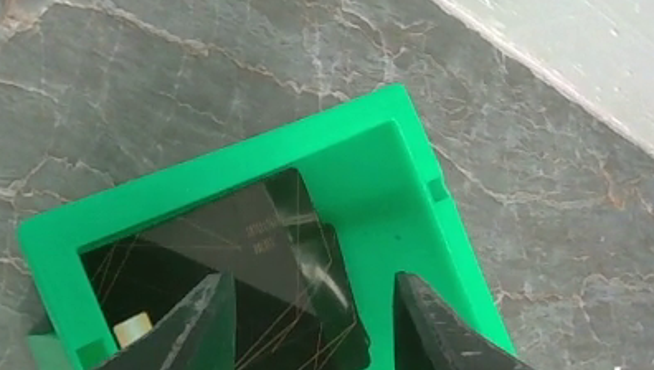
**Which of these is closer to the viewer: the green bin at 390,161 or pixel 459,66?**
the green bin at 390,161

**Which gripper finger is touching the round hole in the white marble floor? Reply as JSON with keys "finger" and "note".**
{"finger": null, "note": "The veined stone-look surface is grey, not white, and no round hole is visible in it."}

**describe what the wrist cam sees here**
A bright green plastic tray or bin sits at an angle on a grey, veined stone-look surface, with a flat, glossy dark item inside it. Two dark gripper fingers come in from the bottom edge, and a pale surface shows in the top right corner.

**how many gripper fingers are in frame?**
Two gripper fingers are in frame.

